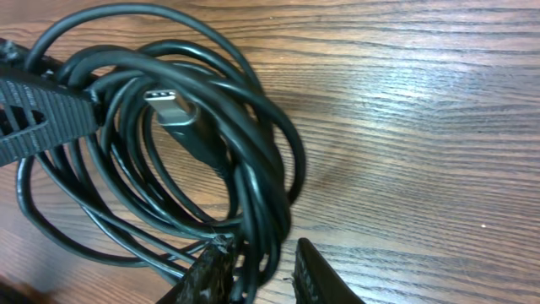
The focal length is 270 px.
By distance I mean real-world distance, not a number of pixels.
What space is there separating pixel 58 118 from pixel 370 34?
0.173 meters

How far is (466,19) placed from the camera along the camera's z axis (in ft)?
0.505

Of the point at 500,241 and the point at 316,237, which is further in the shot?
the point at 316,237

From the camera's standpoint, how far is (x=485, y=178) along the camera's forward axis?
154mm

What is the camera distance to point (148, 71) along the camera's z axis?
8.1 centimetres

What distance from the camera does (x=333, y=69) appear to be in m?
0.186

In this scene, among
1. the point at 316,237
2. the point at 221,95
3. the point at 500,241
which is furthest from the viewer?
the point at 316,237

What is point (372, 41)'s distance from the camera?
17.5 cm

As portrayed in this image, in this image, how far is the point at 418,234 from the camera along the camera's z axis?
0.170m

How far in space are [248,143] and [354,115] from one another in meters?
0.118

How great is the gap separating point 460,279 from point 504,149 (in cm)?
8.0

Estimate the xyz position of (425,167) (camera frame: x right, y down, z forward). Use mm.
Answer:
(96, 10, 166)

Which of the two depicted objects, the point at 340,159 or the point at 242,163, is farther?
the point at 340,159

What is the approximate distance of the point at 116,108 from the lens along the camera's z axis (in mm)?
102

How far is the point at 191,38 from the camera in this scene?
235 millimetres

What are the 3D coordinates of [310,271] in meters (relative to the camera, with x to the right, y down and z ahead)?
(0.011, 0.031, 0.069)

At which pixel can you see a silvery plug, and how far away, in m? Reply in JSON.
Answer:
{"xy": [170, 105], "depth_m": 0.076}

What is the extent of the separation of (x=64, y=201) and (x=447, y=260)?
1.280ft
